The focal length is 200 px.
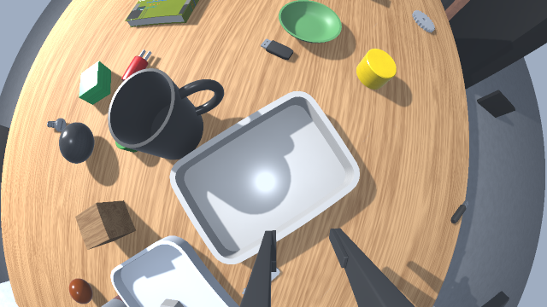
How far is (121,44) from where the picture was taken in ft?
0.786

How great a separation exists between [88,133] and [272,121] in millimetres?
245

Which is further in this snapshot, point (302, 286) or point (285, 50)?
point (285, 50)

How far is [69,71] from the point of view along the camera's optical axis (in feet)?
0.757

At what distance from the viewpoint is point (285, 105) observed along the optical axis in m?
0.215

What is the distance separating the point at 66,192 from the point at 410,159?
519mm

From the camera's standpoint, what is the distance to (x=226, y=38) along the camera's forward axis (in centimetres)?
24.3

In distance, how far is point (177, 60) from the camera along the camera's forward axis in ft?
0.776

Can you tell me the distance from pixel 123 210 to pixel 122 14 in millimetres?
358

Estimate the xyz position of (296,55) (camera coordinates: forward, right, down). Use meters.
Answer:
(0.243, 0.029, -0.127)

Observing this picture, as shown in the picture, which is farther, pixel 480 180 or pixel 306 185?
pixel 480 180

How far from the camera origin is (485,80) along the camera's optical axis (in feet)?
3.760

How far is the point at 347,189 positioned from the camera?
7.61 inches

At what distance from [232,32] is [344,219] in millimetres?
281

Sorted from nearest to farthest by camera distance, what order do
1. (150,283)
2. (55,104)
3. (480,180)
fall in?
(150,283), (55,104), (480,180)

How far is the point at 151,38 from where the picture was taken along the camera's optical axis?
24.2 cm

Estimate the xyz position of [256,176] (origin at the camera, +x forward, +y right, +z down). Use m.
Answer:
(0.216, -0.018, 0.024)

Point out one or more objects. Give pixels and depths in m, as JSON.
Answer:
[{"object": "block", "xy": [104, 223], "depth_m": 0.154}, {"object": "plug", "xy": [277, 49], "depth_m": 0.235}, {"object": "tray", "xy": [264, 176], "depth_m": 0.216}, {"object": "mug", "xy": [151, 108], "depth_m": 0.204}, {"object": "cylinder", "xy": [376, 69], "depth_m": 0.207}, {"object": "bowl", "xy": [309, 21], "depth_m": 0.249}]
